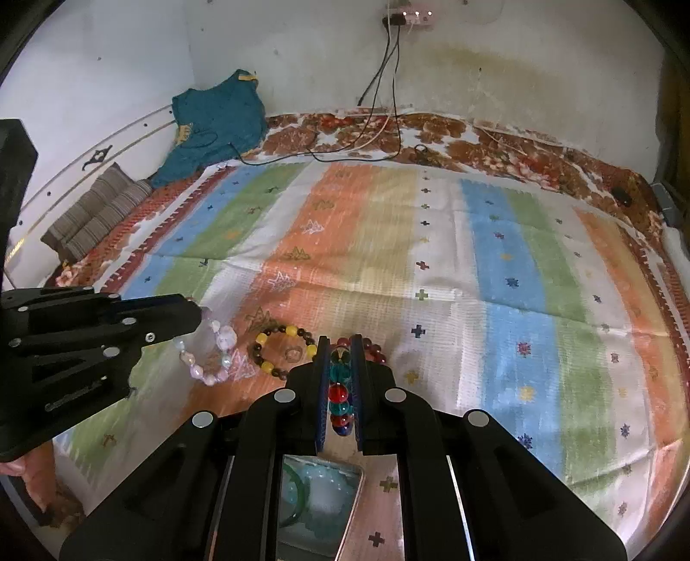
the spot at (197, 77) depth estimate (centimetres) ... 82.7
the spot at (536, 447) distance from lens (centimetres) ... 18.1
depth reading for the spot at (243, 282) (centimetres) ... 36.6
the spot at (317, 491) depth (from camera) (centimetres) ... 18.1
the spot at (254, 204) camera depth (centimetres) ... 52.0
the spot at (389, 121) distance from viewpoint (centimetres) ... 77.7
